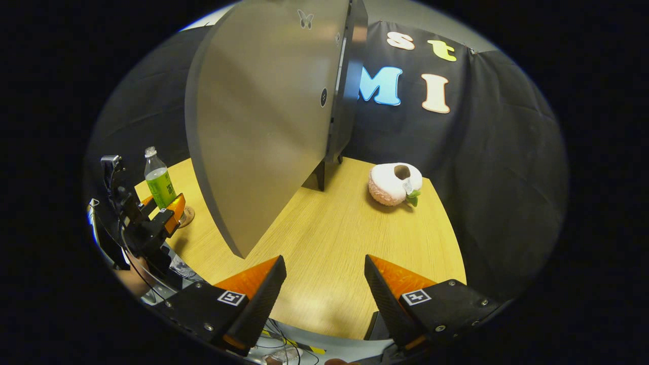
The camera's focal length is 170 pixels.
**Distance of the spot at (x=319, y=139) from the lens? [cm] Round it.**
Looks like 33 centimeters.

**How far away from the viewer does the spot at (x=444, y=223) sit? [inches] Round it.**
The spot at (x=444, y=223) sits about 16 inches away.

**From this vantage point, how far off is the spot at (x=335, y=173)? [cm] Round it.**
I'd say 61 centimeters.

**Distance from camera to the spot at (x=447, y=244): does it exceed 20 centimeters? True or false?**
true

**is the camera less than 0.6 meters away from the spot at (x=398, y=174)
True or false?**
true

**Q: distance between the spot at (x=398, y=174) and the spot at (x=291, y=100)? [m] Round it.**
I'd say 0.39 meters.

